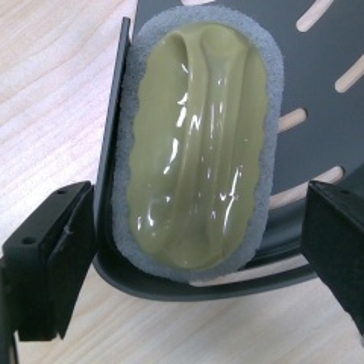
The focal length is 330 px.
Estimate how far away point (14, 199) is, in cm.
18.6
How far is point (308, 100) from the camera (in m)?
0.186
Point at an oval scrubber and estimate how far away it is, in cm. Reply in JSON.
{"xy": [199, 144], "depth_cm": 14.2}
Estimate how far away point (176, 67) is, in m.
0.145
